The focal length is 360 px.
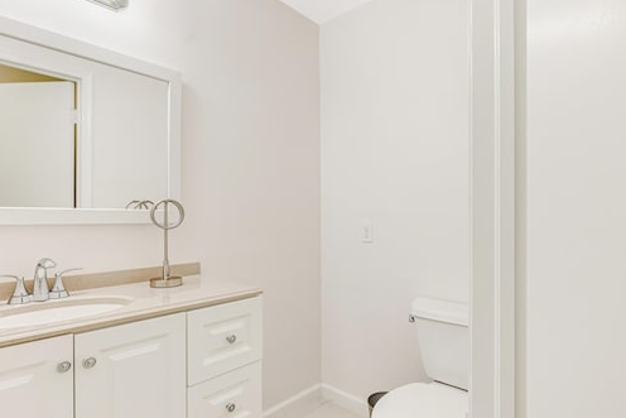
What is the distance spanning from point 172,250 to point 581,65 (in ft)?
5.10

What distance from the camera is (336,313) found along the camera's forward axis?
225cm

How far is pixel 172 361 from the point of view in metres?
1.12

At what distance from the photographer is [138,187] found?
4.99ft

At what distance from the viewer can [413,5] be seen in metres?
1.95

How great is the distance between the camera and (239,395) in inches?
51.3

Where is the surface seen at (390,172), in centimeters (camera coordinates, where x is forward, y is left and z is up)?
(202, -44, 20)

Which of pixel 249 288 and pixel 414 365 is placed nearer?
pixel 249 288

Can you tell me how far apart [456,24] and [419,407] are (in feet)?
5.72

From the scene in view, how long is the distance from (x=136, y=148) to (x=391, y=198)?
129 cm

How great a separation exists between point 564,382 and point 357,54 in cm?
207

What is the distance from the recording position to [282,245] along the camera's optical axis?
209 centimetres

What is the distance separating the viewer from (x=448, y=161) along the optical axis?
1.80 metres

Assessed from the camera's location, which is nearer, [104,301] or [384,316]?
[104,301]

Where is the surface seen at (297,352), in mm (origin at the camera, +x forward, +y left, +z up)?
(2144, 95, -874)

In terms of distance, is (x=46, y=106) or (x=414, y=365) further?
(x=414, y=365)

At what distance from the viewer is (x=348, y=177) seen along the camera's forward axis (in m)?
2.22

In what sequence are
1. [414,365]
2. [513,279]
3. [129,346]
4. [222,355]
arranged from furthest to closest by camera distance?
[414,365] > [222,355] > [129,346] > [513,279]

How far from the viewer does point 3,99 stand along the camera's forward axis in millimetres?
1245

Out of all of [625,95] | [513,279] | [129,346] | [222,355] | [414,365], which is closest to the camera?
[625,95]

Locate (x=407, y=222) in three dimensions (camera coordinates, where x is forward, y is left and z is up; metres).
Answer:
(1.94, -0.51, -0.08)

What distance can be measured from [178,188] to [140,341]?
745 mm

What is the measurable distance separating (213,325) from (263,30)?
1609 millimetres
